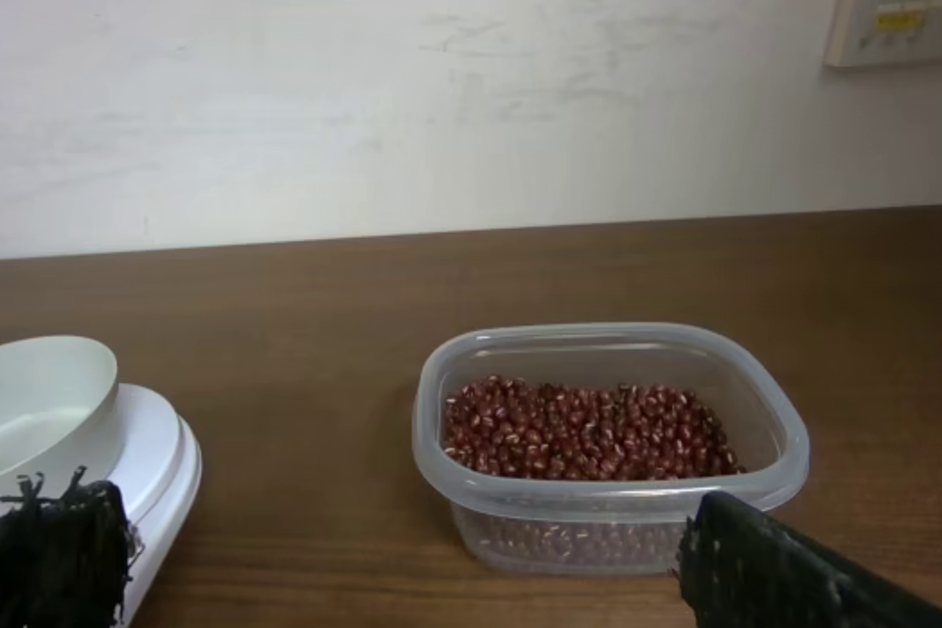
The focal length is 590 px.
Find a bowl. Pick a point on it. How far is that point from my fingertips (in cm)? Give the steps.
Where the fingertips would meet: at (412, 517), depth: about 9.5 cm
Bowl: at (540, 528), depth: about 23.8 cm
Ahead = object depth - fingertip depth = 23.8 - 9.5 = 14.3 cm
Right of the fingertips: about 5.2 cm
Down from the fingertips: about 5.7 cm
Straight-line distance = sqrt(ahead^2 + right^2 + down^2) = sqrt(14.3^2 + 5.2^2 + 5.7^2) = 16.2 cm
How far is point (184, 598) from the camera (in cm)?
27.4
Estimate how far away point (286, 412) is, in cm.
38.7
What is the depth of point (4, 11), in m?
0.543
